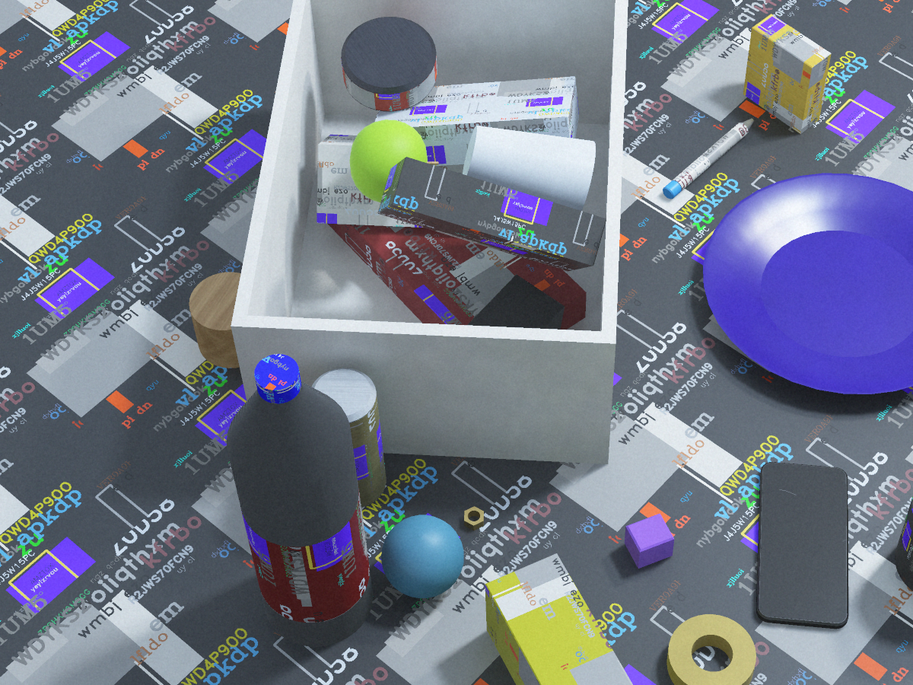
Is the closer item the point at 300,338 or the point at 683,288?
the point at 300,338

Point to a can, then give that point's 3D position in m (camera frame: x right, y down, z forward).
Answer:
(389, 64), at (-0.060, -0.246, 1.641)

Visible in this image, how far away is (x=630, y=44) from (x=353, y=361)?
0.56 metres

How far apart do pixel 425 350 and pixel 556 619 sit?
23.3cm

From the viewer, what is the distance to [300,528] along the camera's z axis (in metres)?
1.32

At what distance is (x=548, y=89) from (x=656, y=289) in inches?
8.03

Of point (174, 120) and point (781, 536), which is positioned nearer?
point (781, 536)

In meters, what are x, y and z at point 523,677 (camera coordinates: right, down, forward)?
(0.051, 0.253, 1.404)

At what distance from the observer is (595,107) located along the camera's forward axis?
177.4cm

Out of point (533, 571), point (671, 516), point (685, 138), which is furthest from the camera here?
point (685, 138)

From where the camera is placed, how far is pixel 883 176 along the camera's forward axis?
5.723ft

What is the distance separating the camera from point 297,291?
1680 millimetres

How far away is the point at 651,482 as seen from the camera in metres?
1.55

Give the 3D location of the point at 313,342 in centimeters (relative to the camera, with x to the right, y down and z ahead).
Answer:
(-11.3, 0.0, 145.6)

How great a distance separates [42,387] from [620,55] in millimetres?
583

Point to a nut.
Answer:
[474,513]

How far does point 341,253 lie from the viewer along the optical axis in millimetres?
1705

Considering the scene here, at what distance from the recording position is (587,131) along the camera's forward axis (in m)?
1.79

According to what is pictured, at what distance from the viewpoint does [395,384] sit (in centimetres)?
149.3
